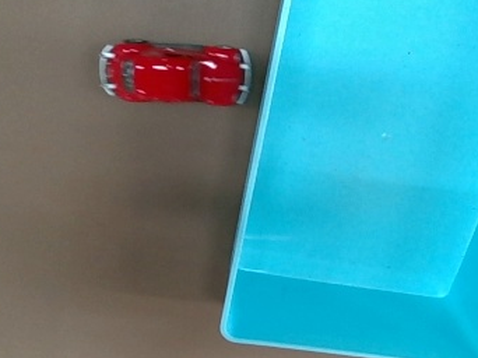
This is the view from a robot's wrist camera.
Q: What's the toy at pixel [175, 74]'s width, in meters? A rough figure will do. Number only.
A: 0.04
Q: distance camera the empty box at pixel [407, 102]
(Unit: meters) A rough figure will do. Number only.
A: 0.45
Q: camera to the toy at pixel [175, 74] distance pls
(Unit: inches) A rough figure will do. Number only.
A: 16
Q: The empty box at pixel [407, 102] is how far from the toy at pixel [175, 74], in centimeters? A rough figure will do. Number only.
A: 20
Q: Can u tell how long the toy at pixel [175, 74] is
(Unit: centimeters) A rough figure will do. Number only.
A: 12
